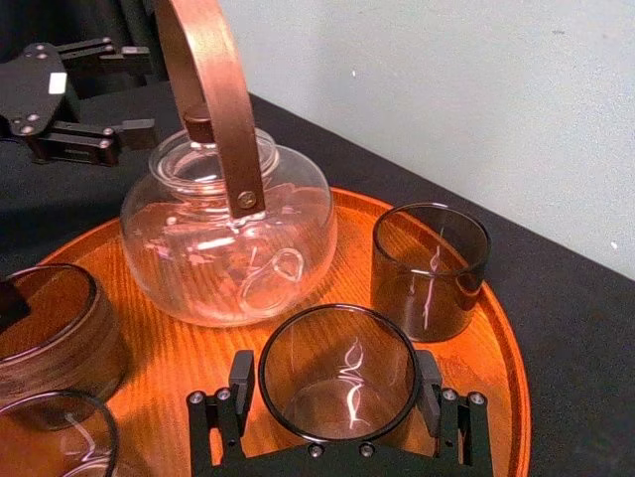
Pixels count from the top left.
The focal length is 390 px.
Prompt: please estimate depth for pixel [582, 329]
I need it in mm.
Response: 249 millimetres

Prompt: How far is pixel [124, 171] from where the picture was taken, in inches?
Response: 17.2 inches

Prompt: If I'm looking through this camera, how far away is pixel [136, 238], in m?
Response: 0.235 metres

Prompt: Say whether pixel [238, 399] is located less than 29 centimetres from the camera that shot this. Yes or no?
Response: yes

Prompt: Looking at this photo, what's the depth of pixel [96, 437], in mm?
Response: 187 millimetres

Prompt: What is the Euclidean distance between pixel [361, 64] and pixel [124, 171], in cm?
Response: 28.9 centimetres

